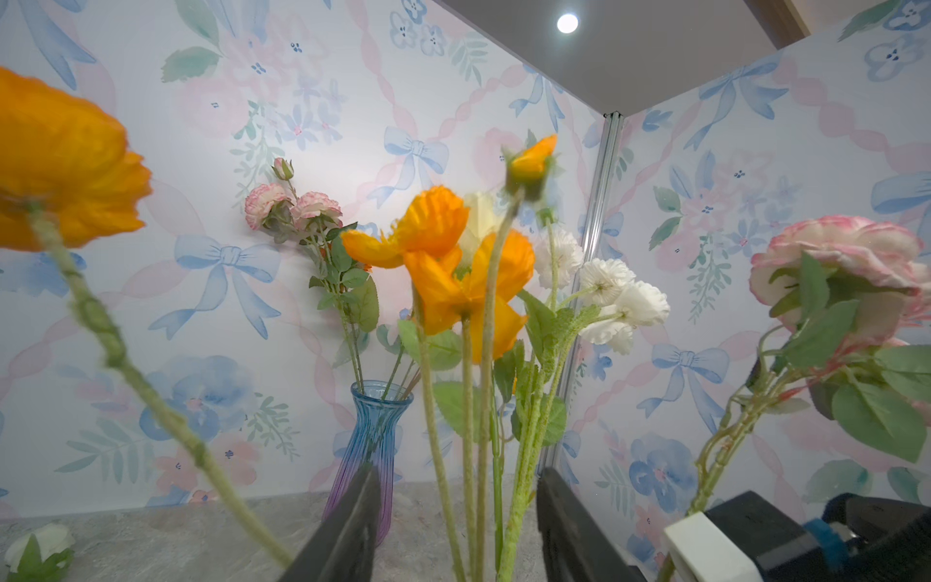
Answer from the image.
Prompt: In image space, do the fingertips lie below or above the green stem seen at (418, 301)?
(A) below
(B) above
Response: A

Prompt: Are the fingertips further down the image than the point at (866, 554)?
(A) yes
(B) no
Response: B

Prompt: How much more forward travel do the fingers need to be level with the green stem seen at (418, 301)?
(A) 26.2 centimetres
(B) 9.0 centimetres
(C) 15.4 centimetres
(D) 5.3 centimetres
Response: D

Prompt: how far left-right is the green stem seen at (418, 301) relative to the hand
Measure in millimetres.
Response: Left: 14 millimetres

